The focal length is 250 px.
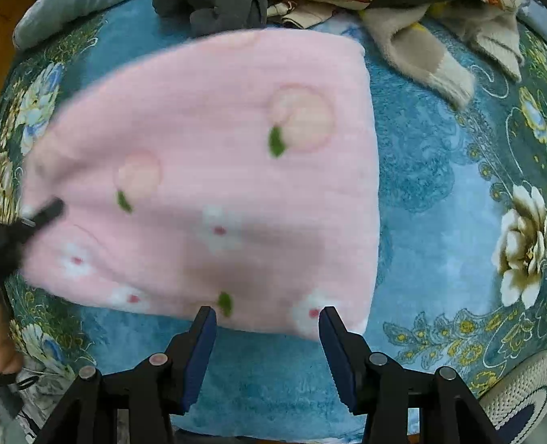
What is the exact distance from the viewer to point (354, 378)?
0.226 feet

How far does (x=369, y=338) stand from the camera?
210 mm

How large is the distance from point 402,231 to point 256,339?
176 mm

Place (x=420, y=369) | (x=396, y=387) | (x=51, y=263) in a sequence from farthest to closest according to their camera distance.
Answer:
(x=420, y=369) → (x=51, y=263) → (x=396, y=387)

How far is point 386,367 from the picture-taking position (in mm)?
69

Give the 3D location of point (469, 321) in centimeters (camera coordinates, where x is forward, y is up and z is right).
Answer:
(19.5, -10.2, 22.1)

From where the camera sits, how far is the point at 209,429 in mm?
215

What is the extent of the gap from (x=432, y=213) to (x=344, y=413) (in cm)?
23.4

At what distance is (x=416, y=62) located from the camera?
0.192 metres

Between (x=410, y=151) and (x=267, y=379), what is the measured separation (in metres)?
0.273

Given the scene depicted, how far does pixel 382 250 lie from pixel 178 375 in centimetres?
19.9

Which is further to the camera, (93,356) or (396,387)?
(93,356)

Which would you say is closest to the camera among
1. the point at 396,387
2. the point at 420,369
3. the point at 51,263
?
the point at 396,387

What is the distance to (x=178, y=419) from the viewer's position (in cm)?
21.8

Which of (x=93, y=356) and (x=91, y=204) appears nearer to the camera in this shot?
(x=91, y=204)

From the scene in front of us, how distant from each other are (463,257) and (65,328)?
0.534m

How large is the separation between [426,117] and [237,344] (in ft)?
1.006

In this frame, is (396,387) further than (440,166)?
No

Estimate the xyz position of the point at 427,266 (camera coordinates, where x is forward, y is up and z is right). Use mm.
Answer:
(205, -39, 150)

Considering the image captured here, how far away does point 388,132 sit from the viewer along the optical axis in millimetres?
215

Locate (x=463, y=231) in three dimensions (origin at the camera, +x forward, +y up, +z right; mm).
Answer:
(200, -4, 196)

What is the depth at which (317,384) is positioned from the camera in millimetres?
214

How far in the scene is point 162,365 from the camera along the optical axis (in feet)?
0.230
